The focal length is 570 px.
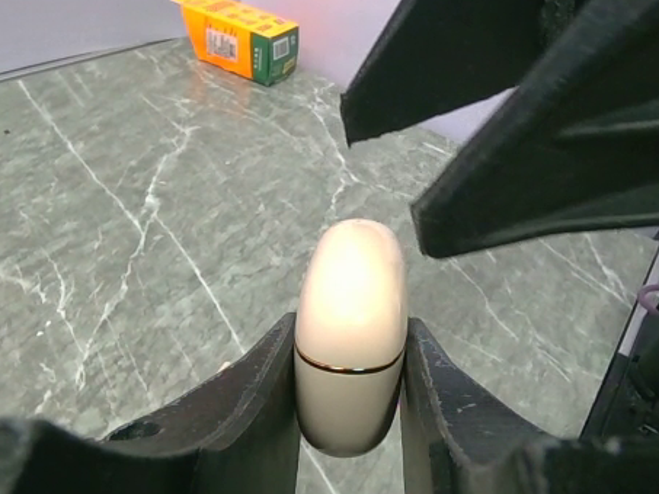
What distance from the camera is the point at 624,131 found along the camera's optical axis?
105 millimetres

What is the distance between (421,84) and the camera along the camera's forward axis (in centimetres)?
16.7

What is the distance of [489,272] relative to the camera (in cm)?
55.2

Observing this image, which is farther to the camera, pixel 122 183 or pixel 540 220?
pixel 122 183

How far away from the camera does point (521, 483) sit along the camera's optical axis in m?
0.04

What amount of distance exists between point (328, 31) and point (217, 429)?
844mm

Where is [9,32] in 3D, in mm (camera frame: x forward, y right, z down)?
(698, -371, -250)

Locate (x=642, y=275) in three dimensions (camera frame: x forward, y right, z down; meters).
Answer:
(0.587, 0.338, 0.031)

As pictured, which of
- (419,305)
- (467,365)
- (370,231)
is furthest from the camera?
(419,305)

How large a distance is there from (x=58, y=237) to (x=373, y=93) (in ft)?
1.37

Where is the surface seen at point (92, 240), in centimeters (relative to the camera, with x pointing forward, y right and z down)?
(50.7, -20.3, -0.5)

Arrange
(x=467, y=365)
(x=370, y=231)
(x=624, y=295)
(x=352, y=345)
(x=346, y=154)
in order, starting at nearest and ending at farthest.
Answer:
(x=352, y=345), (x=370, y=231), (x=467, y=365), (x=624, y=295), (x=346, y=154)

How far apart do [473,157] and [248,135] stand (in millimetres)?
591

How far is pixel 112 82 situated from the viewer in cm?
72.2

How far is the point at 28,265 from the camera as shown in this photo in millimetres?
475

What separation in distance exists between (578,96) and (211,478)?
87mm

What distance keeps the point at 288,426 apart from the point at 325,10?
2.674 ft

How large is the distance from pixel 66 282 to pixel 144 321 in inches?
2.95

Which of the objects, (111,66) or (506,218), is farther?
(111,66)

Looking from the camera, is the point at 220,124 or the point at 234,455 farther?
the point at 220,124

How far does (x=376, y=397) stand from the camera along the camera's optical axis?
108 mm

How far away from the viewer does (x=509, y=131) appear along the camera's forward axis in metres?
0.10

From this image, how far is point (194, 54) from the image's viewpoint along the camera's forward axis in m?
0.82
